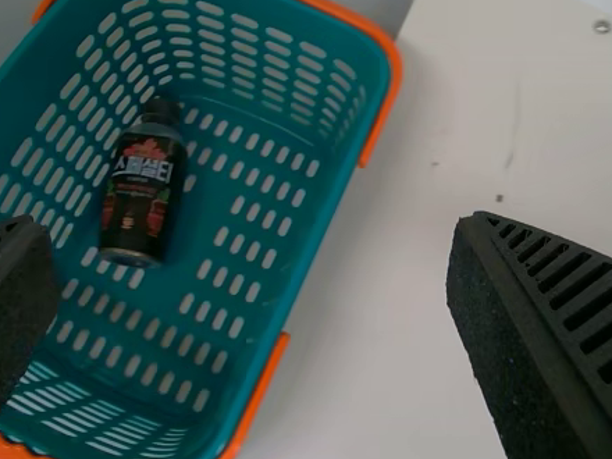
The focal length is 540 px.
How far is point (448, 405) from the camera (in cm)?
37.8
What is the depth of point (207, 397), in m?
0.50
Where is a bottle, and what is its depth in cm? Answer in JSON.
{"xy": [142, 184], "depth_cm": 50.3}
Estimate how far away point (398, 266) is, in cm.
41.1
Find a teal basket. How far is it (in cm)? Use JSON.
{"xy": [305, 205], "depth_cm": 57.4}
